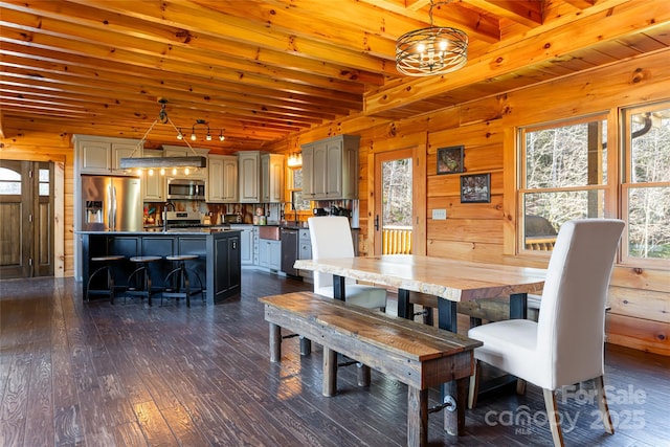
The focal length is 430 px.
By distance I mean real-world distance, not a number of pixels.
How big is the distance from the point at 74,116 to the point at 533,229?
272 inches

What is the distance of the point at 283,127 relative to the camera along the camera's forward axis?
7.97m

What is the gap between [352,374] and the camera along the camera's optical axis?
3043 mm

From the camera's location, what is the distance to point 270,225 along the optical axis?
313 inches

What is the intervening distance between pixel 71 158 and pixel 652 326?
870 centimetres

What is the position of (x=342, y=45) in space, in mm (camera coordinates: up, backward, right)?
(1561, -3803, 69)

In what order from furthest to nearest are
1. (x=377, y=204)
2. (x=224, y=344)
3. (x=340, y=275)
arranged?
(x=377, y=204) → (x=224, y=344) → (x=340, y=275)

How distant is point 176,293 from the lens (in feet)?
18.1

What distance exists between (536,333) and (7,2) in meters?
4.13

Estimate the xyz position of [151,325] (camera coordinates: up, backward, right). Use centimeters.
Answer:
(-102, -434, -184)

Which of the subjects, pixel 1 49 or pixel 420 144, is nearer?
pixel 1 49

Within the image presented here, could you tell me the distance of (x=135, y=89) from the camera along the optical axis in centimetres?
545

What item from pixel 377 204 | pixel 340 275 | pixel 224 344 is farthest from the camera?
pixel 377 204

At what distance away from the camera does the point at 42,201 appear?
7617mm

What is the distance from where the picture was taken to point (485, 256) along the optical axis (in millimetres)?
4734

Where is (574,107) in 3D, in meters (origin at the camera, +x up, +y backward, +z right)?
(1.04, -3.88, 2.14)

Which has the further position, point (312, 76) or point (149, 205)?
point (149, 205)

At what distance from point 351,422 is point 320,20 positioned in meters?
3.07

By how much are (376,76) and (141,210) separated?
502 cm

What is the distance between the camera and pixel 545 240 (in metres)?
4.21

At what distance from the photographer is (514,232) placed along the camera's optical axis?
4402 millimetres

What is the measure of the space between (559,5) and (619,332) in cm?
271

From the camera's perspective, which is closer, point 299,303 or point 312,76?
point 299,303
